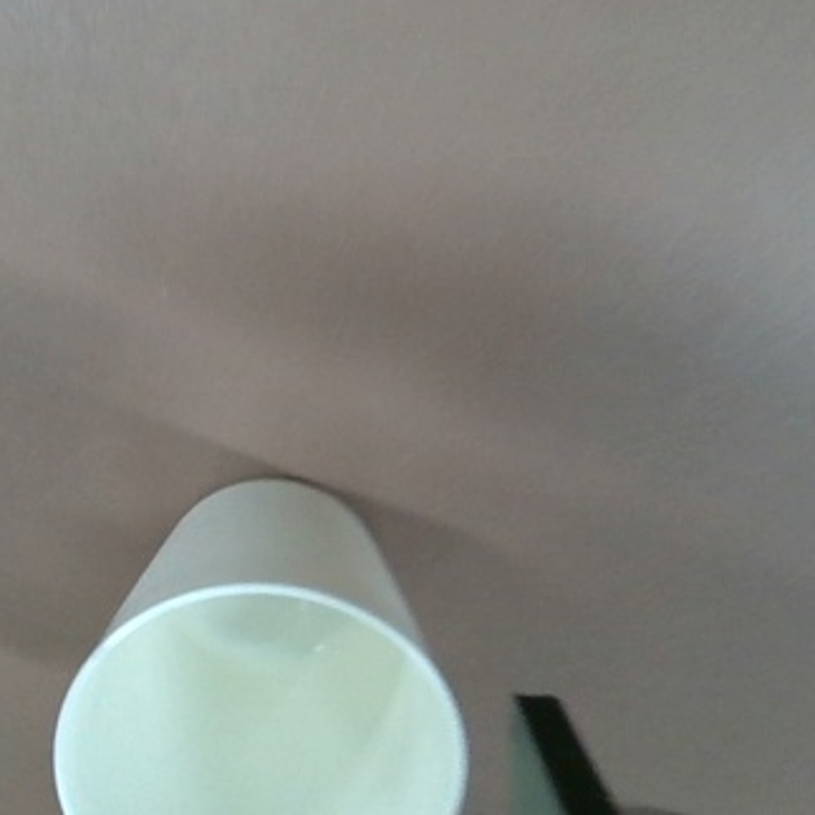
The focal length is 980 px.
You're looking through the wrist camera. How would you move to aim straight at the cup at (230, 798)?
Left 0.3in; down 1.2in.
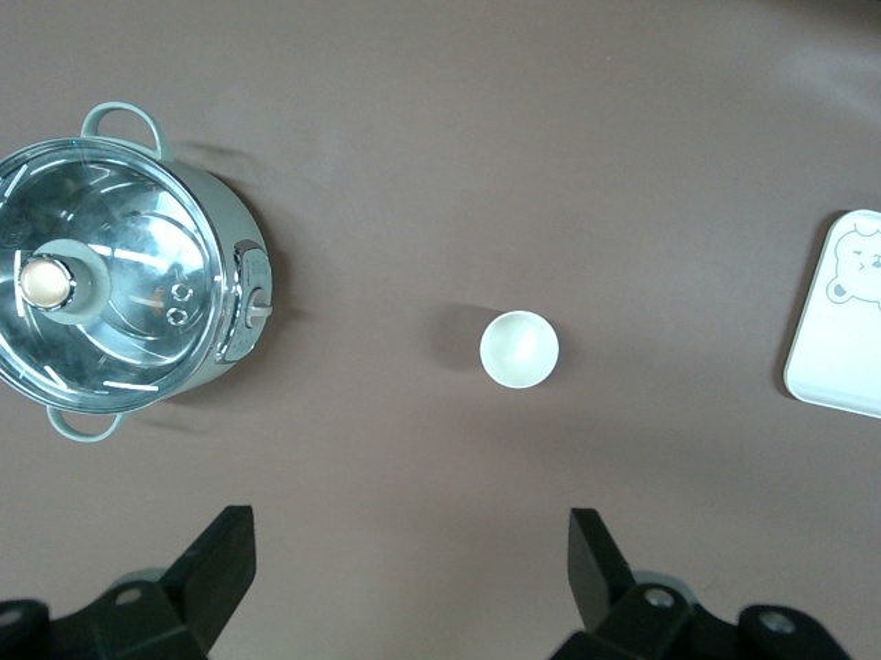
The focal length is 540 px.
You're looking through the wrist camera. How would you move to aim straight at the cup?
Right 3.3in; up 0.8in.
